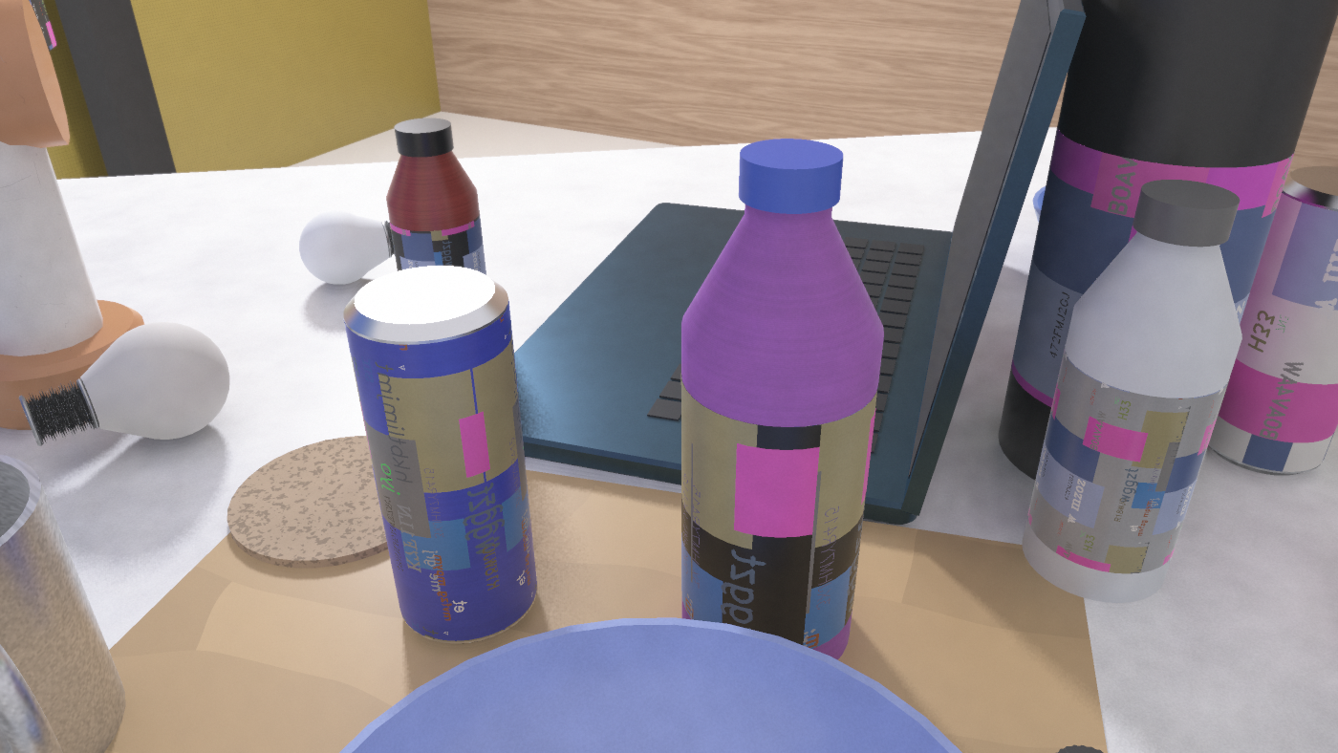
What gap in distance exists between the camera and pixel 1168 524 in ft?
1.193

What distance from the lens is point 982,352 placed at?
56.0 cm

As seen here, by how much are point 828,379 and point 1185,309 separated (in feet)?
0.441

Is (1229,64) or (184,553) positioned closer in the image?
(1229,64)

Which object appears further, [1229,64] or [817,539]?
[1229,64]

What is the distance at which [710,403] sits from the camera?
29.9 cm

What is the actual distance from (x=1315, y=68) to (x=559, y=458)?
1.121 feet

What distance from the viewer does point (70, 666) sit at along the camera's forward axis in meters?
0.304

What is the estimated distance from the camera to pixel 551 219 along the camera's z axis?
75.3 centimetres

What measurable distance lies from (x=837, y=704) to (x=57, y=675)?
0.239 metres

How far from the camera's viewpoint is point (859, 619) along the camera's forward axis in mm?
373

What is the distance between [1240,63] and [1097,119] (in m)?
0.050

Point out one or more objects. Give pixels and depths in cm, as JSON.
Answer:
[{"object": "bulb", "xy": [140, 387], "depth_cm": 45.2}]

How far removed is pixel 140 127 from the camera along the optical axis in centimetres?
250.8

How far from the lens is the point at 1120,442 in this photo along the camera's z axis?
34.7 cm

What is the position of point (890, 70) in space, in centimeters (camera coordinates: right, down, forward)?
(64.0, -88.6, 280.5)

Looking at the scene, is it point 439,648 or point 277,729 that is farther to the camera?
point 439,648

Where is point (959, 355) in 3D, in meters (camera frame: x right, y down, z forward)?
(0.112, -0.008, 0.374)
